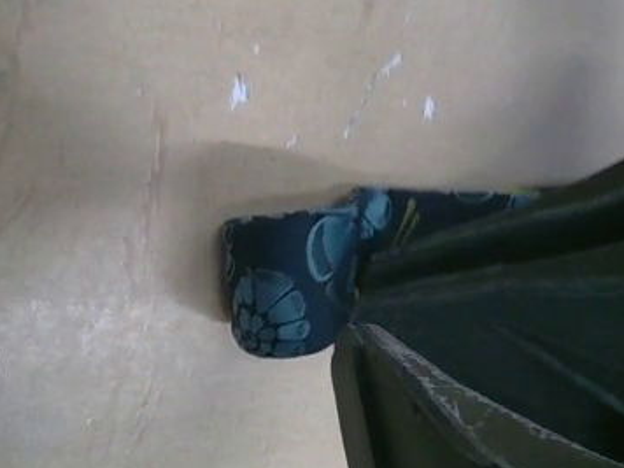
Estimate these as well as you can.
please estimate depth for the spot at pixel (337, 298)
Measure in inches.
7.8
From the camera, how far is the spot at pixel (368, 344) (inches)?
5.6
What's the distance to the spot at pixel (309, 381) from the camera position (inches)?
9.3
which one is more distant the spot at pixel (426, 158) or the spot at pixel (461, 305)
spot at pixel (426, 158)
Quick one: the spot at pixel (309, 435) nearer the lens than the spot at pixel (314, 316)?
nope
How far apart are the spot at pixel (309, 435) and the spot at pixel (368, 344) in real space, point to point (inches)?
4.3
